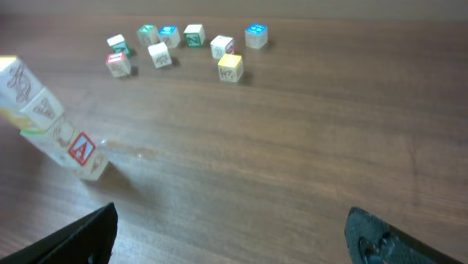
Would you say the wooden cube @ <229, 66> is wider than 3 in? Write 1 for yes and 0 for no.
0
